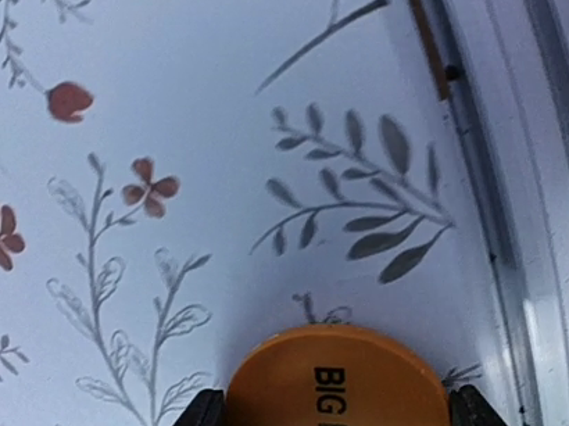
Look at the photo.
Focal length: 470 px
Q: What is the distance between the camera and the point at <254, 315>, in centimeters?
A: Approx. 9.7 cm.
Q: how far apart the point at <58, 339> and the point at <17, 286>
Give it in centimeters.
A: Approx. 1.7 cm.
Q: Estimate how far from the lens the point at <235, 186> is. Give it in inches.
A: Approx. 3.6 in.
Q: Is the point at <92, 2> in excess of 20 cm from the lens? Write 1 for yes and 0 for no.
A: 0
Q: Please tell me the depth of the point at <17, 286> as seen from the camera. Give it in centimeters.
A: Approx. 10.6 cm.
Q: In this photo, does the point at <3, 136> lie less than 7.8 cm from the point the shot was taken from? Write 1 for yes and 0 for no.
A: 0
